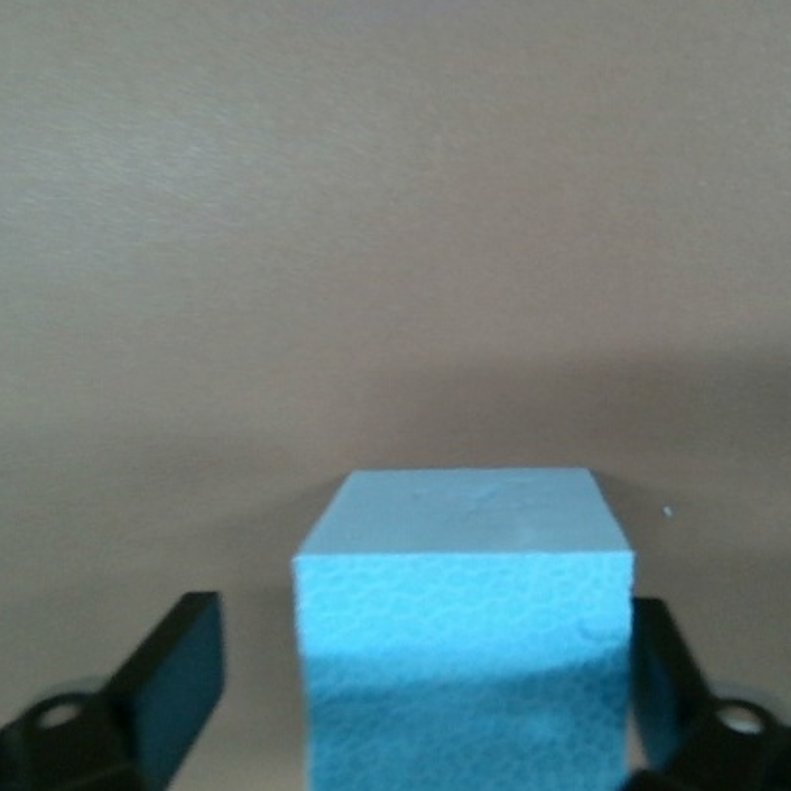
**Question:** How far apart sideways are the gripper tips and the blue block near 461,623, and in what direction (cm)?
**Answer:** Right 0.7 cm

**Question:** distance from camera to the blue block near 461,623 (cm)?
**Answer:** 12.5 cm

